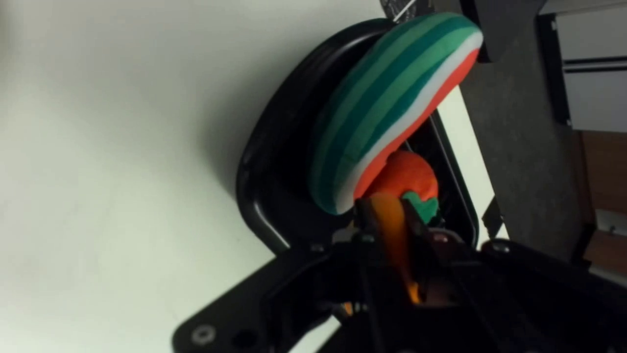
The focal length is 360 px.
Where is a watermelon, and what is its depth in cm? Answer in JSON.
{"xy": [386, 112], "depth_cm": 17.2}
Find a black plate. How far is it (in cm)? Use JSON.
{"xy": [289, 193], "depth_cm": 21.7}
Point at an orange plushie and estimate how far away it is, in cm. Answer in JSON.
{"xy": [393, 231], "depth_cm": 14.5}
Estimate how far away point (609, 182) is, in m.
3.016
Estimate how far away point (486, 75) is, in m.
1.994
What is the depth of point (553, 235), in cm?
316.0
